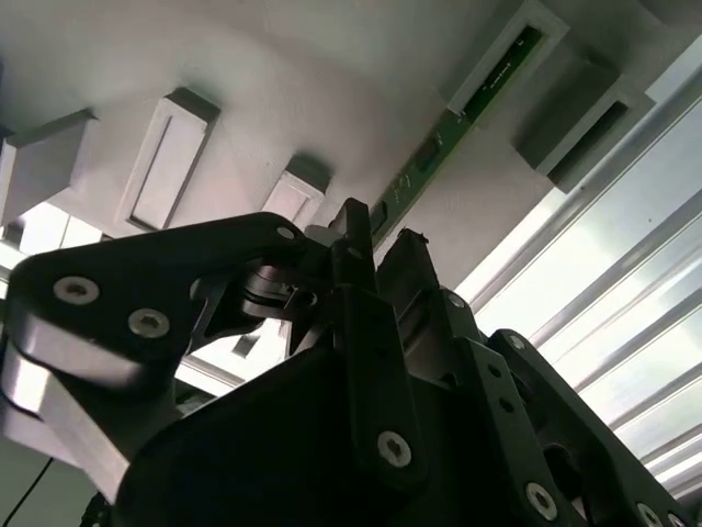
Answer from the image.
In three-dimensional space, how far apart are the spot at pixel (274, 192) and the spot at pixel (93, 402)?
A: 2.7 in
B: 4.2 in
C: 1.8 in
B
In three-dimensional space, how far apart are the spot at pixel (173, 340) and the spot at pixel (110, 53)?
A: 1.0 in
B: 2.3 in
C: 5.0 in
C
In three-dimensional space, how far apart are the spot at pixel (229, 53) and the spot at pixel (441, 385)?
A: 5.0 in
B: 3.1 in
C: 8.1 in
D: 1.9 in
A
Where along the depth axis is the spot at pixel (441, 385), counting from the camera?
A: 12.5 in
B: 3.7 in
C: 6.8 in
B
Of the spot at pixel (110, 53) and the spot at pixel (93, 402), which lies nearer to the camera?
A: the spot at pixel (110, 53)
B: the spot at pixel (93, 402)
B
